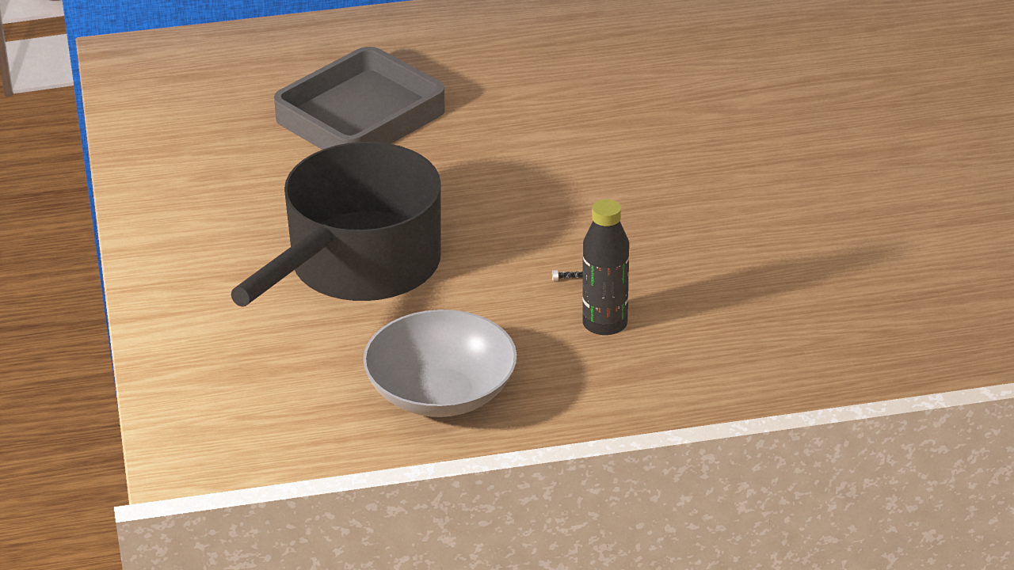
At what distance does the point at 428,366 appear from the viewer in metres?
2.654

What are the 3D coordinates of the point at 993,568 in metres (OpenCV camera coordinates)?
(0.465, 0.271, 2.433)

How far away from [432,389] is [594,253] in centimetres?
21.9

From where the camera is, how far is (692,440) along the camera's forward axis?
226.1cm

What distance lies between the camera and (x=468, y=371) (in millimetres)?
2645

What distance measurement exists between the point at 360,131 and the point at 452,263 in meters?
0.283

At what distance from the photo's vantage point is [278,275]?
2612mm

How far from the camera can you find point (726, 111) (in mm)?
3039

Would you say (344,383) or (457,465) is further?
(344,383)

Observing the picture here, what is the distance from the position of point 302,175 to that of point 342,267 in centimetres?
13.7

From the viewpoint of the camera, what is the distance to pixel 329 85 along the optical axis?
10.097 ft

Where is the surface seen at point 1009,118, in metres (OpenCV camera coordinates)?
(0.597, -0.198, 3.020)

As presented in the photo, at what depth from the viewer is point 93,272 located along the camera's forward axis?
14.219 feet

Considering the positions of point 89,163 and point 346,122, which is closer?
point 346,122

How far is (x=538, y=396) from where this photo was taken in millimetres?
2619

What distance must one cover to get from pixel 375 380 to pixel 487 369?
0.395 feet

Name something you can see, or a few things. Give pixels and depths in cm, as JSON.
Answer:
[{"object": "bolt", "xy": [566, 275], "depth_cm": 277.1}, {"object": "bowl", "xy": [440, 362], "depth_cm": 265.8}]

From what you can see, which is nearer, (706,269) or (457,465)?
(457,465)
